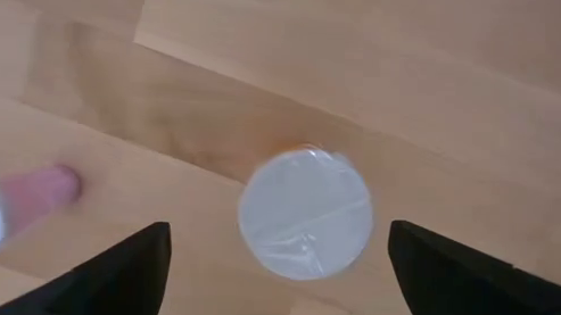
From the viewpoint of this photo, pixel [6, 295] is 193mm away.
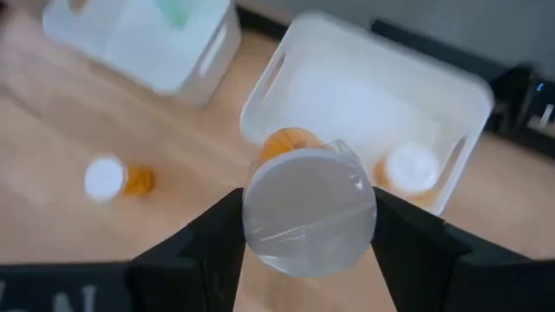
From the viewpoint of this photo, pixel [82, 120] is 378mm away.
